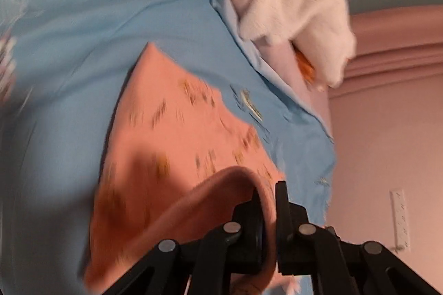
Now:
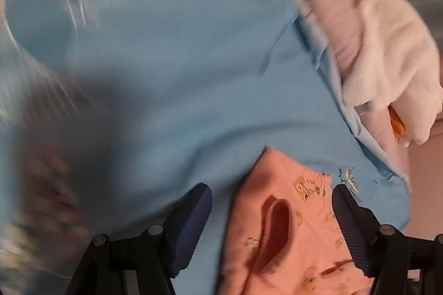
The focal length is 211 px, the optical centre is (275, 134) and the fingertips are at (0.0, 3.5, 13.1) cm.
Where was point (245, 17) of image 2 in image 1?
out of view
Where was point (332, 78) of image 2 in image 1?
[227, 15]
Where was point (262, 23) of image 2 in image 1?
out of view
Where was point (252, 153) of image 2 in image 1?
[138, 48]
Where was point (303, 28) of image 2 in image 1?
out of view
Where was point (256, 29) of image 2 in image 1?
out of view
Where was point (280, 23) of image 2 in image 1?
out of view
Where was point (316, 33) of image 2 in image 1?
out of view
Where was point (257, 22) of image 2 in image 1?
out of view
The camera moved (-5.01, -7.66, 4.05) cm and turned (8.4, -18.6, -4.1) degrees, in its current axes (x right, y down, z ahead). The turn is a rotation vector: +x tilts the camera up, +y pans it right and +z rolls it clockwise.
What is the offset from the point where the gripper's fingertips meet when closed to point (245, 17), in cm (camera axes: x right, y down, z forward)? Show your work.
Match in image 1: out of view, so can't triangulate
Depth: about 18.1 cm
Right of the camera: about -3.0 cm
Down from the camera: about -11.3 cm
From the fingertips = (right, down, depth) - fingertips = (-3.0, -11.3, 18.1) - (0.0, 3.5, 13.1) = (-3.0, -14.8, 5.0) cm
Between the fingers? no
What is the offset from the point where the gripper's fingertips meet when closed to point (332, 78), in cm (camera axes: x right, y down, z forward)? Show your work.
Match in image 1: (227, 15)
Lens distortion: too large to triangulate
Depth: about 31.9 cm
Right of the camera: about 9.0 cm
Down from the camera: about -8.8 cm
From the fingertips = (right, down, depth) - fingertips = (9.0, -8.8, 31.9) - (0.0, 3.5, 13.1) = (9.0, -12.3, 18.8) cm
Between the fingers? no
